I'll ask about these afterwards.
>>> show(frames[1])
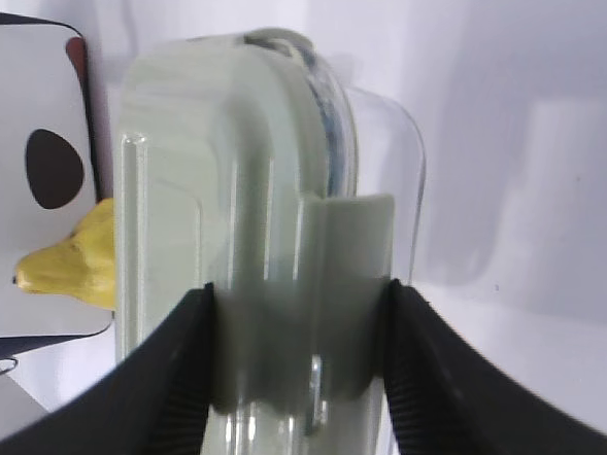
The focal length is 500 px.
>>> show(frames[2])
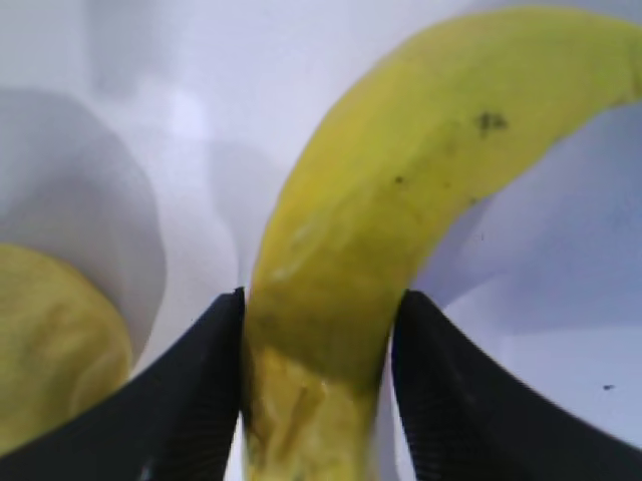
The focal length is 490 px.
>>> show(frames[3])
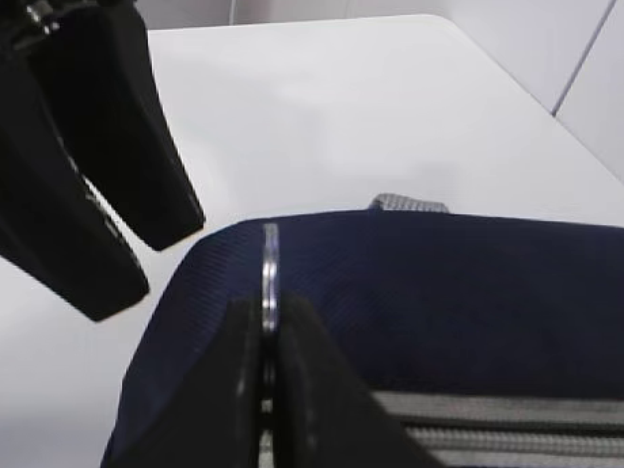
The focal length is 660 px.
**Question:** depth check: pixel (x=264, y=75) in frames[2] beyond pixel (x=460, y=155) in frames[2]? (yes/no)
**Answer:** yes

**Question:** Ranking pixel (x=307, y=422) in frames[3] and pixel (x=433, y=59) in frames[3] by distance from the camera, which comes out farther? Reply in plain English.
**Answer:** Pixel (x=433, y=59) in frames[3], I'd say.

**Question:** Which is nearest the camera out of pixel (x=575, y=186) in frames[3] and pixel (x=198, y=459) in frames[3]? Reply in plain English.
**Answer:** Pixel (x=198, y=459) in frames[3] is closest.

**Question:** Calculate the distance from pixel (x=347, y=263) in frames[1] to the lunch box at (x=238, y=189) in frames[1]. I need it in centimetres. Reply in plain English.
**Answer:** They're about 3 cm apart.

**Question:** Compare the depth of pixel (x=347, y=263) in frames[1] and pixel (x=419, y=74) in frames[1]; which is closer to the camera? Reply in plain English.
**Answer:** The nearer one is pixel (x=347, y=263) in frames[1].

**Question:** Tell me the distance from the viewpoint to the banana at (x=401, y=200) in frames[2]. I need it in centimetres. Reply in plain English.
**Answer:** Estimated at 9 cm.

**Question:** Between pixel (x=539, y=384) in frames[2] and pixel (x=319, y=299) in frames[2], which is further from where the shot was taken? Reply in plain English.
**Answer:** I think pixel (x=539, y=384) in frames[2].

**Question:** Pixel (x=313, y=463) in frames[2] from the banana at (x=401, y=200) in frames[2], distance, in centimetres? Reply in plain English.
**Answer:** It comes to 6 cm.

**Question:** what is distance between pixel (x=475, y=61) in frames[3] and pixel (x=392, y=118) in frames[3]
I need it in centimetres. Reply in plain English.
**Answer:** I get 16 cm.

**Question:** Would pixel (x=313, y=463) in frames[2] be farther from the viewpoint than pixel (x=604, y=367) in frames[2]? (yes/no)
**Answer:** no

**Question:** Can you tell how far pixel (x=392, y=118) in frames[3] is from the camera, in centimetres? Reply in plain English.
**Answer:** 62 cm or so.

